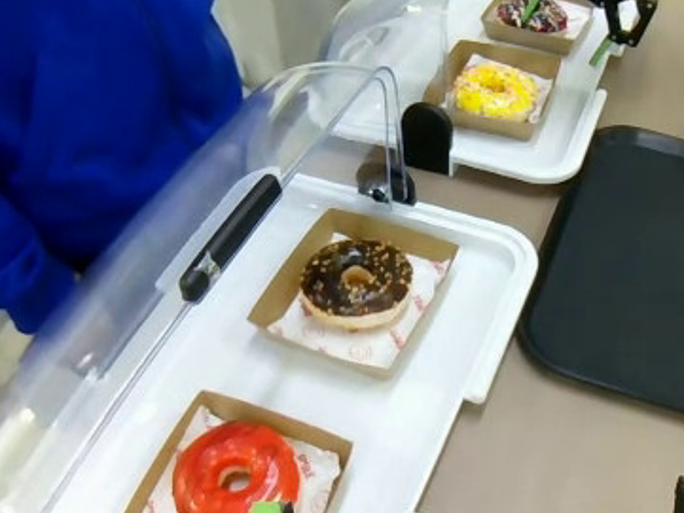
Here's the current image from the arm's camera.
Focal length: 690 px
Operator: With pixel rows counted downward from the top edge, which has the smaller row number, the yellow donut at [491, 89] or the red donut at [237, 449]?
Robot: the yellow donut
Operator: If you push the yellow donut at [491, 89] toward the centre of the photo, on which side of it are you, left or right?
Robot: right
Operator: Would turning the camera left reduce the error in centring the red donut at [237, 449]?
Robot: yes
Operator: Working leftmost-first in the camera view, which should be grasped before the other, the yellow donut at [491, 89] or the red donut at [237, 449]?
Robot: the red donut
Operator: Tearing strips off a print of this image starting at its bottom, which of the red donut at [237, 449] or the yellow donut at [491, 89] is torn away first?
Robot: the red donut
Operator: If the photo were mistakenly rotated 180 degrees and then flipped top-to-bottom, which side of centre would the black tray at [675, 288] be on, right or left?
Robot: left
